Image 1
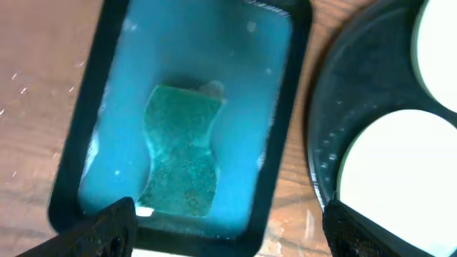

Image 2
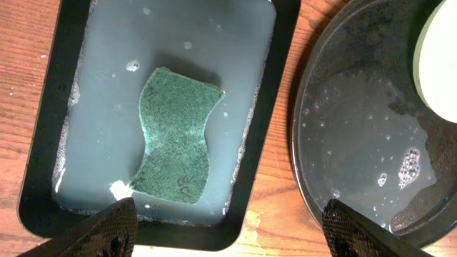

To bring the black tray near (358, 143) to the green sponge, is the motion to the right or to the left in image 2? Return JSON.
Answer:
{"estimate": "left"}
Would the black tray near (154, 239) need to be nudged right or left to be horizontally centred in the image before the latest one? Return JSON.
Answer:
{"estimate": "right"}
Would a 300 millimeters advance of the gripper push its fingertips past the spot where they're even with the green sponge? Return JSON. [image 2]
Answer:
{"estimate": true}
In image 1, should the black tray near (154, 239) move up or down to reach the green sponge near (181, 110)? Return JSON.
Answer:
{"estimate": "up"}
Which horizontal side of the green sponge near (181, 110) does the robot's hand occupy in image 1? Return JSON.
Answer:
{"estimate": "right"}
